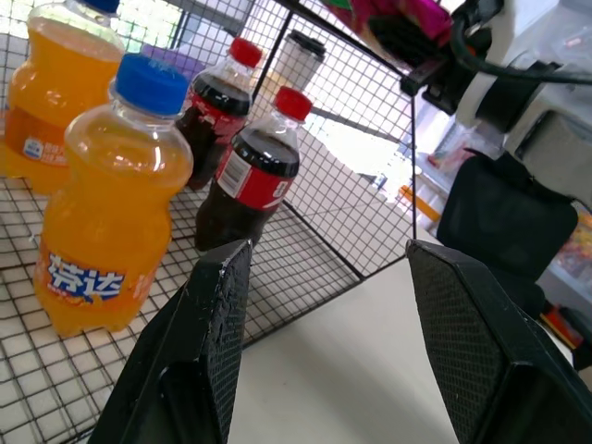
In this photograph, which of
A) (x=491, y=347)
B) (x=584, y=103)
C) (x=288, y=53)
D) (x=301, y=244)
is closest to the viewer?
(x=491, y=347)

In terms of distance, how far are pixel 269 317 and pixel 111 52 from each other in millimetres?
228

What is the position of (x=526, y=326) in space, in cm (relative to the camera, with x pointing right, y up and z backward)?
(4.0, -1.8, -6.2)

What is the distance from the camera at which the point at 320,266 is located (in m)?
0.398

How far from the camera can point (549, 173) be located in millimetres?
235

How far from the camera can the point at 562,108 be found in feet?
0.706

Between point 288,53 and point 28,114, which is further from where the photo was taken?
point 288,53

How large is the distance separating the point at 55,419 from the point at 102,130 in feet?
0.462

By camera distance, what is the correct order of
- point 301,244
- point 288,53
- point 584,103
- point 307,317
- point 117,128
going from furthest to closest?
point 288,53, point 301,244, point 307,317, point 584,103, point 117,128

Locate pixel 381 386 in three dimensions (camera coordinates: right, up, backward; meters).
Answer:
(0.072, -0.137, -0.303)

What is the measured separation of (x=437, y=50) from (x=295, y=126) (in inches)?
4.33

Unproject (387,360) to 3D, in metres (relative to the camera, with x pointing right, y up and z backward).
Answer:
(0.083, -0.125, -0.331)

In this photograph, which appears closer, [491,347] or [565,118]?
[491,347]

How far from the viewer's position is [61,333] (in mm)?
204

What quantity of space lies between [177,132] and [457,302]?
0.518 ft

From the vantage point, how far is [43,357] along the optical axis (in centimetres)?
19.5

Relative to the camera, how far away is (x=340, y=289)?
0.380m

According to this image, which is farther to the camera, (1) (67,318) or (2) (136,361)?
(1) (67,318)

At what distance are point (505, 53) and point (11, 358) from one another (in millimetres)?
338

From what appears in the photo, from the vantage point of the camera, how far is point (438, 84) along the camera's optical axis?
25.1 centimetres

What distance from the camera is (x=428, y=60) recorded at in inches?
8.82

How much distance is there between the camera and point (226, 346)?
7.2cm

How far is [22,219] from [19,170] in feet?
0.119
